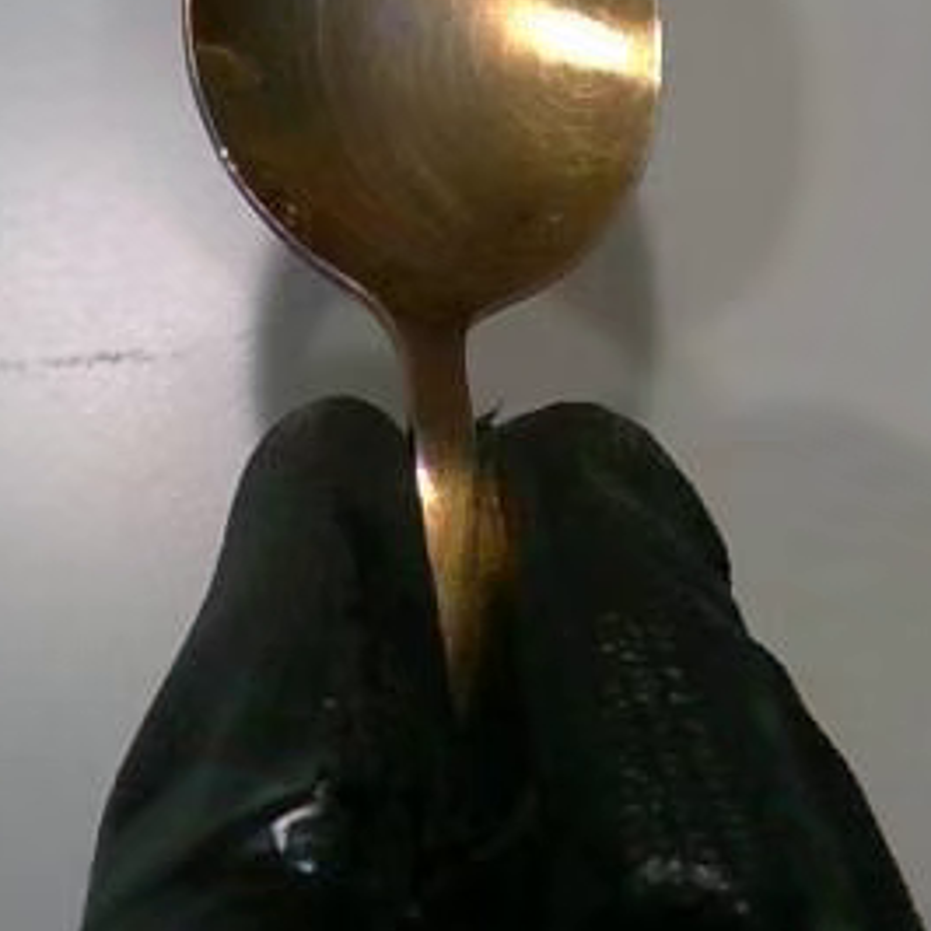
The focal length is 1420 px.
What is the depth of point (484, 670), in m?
0.081
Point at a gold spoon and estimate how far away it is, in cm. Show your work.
Location: (421, 5)
Edges: (287, 238), (657, 80)
Apparent size = √((657 − 287)² + (238 − 80)²) = 402 px
Real size ≈ 3.3 cm
Depth = focal length × real size / apparent size = 1420 × 3.3 / 402 = 11.7 cm
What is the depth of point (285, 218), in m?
0.108
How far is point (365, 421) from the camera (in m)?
0.085
